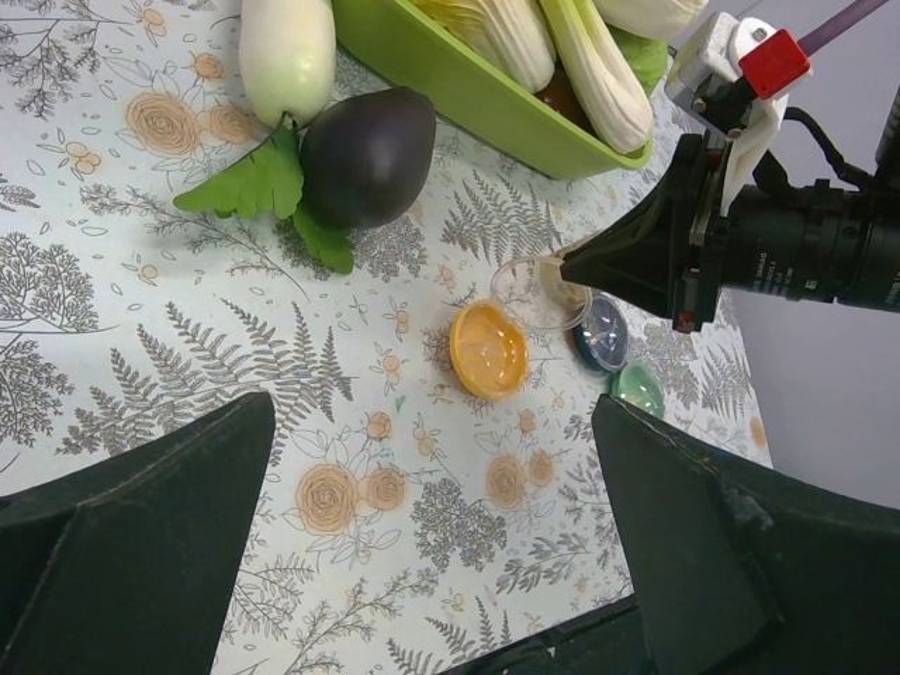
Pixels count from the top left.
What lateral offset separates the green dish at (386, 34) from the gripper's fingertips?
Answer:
Around 38 millimeters to the left.
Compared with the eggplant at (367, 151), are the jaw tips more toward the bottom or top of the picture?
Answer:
The jaw tips are nearer the bottom of the picture than the eggplant at (367, 151).
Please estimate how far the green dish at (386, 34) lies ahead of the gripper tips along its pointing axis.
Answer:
Roughly 329 millimeters ahead of the tips.
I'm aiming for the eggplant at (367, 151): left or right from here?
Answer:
Should be left.
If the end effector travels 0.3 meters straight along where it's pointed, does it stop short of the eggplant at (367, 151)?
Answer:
No
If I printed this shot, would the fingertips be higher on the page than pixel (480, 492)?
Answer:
Yes.
